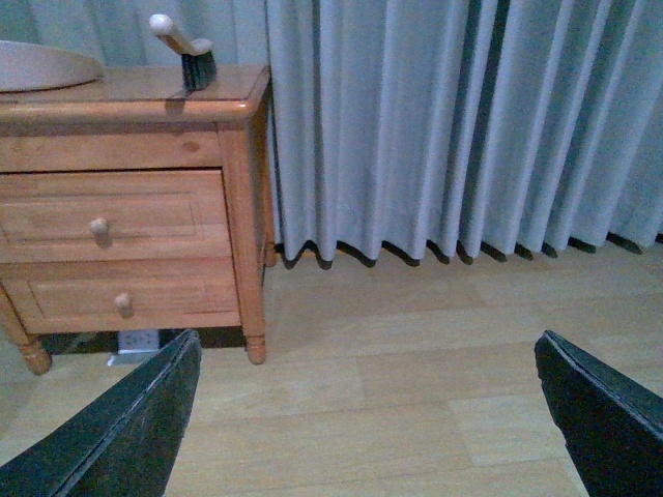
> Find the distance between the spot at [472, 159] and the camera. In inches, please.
About 37.3 inches.
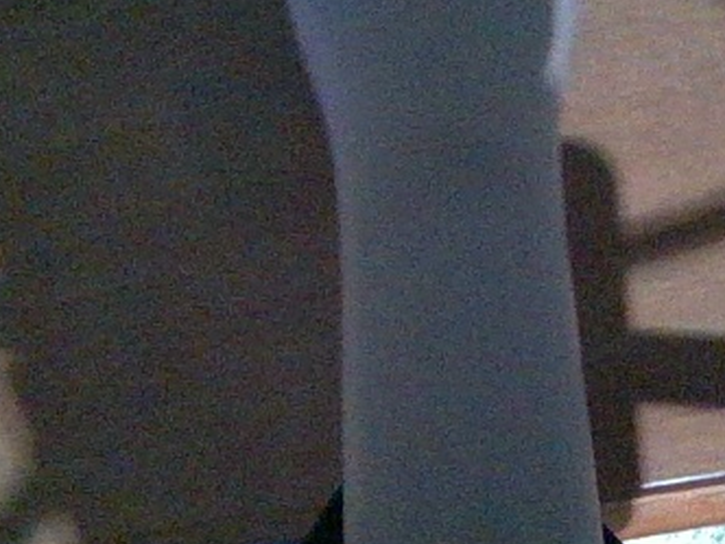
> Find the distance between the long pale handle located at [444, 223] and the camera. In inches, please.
About 3.2 inches.
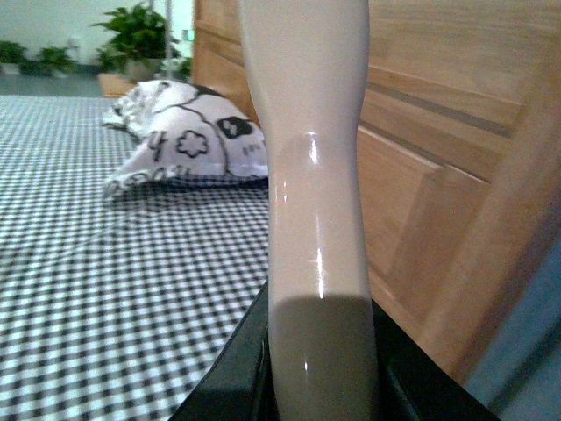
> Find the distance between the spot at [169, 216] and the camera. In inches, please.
About 28.8 inches.
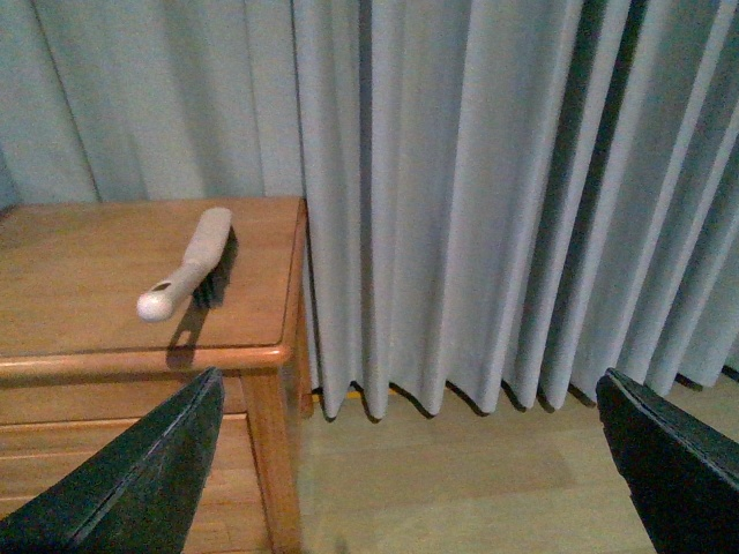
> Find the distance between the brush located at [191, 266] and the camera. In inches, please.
About 16.8 inches.
